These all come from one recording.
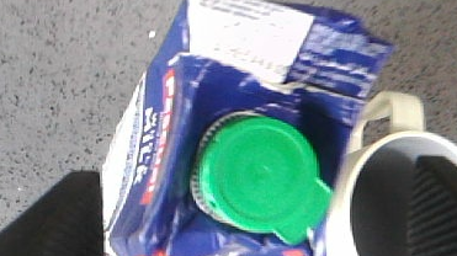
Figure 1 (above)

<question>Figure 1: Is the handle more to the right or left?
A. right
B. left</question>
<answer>A. right</answer>
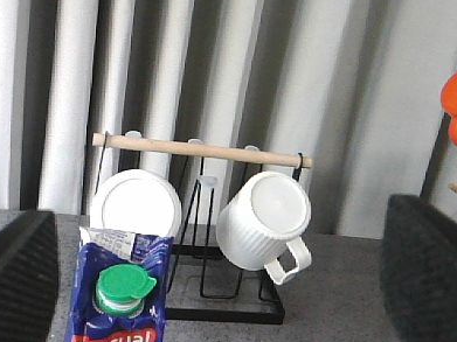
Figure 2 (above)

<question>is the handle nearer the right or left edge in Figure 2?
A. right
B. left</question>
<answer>A. right</answer>
